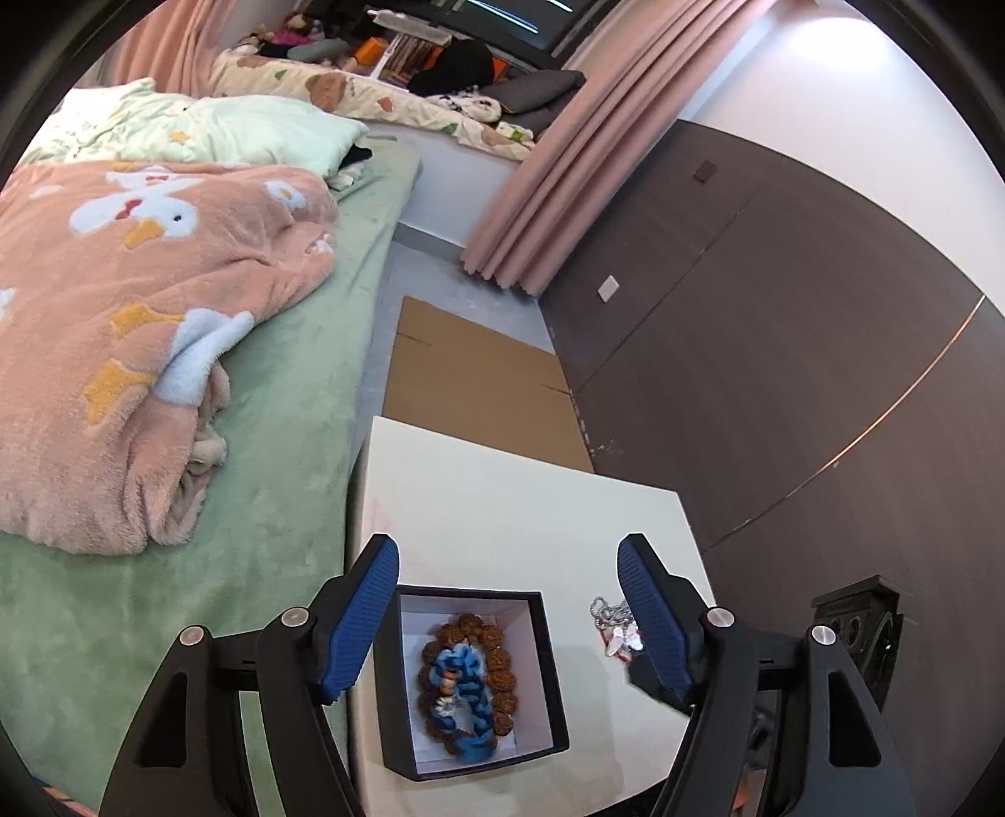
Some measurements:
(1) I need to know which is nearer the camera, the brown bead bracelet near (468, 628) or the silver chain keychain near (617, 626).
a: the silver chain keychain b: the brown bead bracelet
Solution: b
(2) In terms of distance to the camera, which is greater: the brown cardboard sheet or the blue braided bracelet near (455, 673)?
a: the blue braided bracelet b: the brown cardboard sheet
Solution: b
